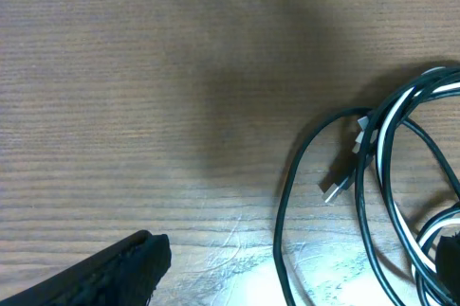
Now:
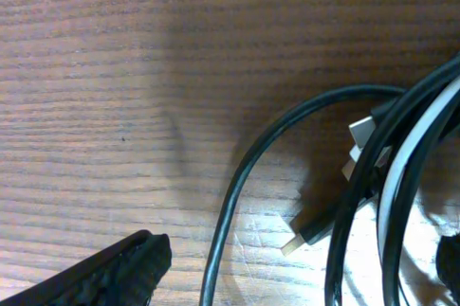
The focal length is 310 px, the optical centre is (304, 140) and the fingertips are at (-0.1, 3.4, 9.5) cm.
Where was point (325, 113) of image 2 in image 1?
[339, 121]
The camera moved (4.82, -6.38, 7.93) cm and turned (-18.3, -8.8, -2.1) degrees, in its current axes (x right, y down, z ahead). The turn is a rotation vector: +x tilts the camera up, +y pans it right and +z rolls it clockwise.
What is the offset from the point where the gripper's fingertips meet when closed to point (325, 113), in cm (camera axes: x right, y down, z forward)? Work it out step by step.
In image 1: (339, 121)
Lens distortion: small
Corrected for the turn = (339, 121) rotated by (18.3, 8.8, 2.1) degrees = (396, 16)
Disparity in y = 16 - 113 = -97 px
Pixels from centre = 16 - 140 = -124 px
Depth = (focal length · move down - pixels from centre · move ahead) / disparity = (310 · (-6.38) - (-124) · 7.93) / (-97) = (-1977.8 - (-983.32)) / (-97) = -994.48 / (-97) = 10.3 cm
Right of the camera = (x - centre x) · depth / focal length = (325 - 304) · 10.3 / 310 = 0.7 cm
Down from the camera = (y - centre y) · depth / focal length = (113 - 140) · 10.3 / 310 = -0.9 cm
From the fingertips = (right, down, depth) - fingertips = (0.7, -0.9, 10.3) - (-0.1, 3.4, 9.5) = (0.8, -4.3, 0.8) cm
Between the fingers? no
